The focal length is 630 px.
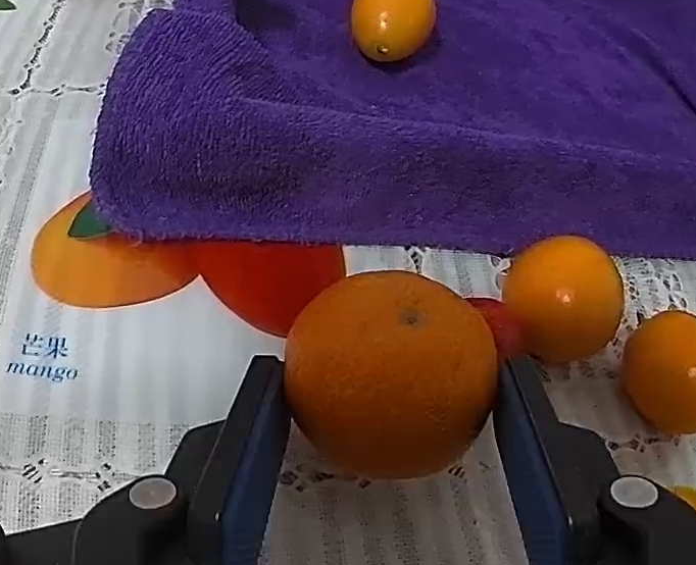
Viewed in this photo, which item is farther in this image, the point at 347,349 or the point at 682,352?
the point at 682,352

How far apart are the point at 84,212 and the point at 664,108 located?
0.265 metres

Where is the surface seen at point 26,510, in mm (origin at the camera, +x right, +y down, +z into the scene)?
(-65, 47, 109)

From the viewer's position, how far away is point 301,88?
0.659 ft

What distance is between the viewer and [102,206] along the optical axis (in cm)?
14.6

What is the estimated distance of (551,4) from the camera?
31.6cm

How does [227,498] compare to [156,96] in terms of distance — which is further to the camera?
[156,96]

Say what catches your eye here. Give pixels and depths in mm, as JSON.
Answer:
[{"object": "purple towel", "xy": [484, 99], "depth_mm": 229}, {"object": "large orange", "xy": [392, 390], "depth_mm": 106}]

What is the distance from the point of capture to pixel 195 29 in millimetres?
143

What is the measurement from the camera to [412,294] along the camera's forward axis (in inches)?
4.55

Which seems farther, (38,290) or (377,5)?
(377,5)

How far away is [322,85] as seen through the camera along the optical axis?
208 millimetres

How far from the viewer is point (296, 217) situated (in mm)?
161

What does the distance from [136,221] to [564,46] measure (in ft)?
0.766

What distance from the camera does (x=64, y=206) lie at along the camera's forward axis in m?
0.156

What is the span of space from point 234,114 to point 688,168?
0.144m

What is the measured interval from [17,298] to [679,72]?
0.340m

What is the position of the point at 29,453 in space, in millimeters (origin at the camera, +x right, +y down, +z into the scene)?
(-67, 37, 117)
